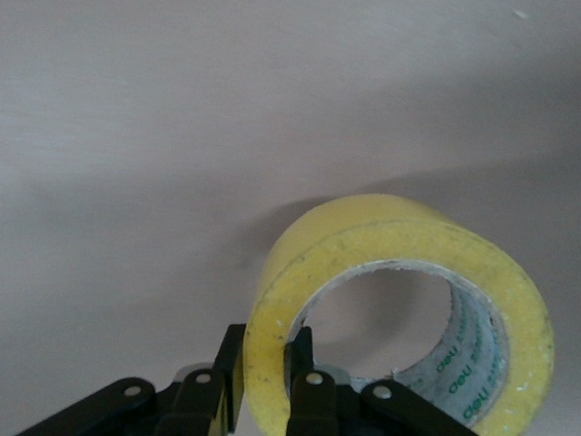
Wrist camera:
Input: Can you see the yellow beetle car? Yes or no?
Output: no
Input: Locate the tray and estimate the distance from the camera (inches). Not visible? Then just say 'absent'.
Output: absent
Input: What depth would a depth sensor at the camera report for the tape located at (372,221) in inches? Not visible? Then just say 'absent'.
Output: around 5.2 inches
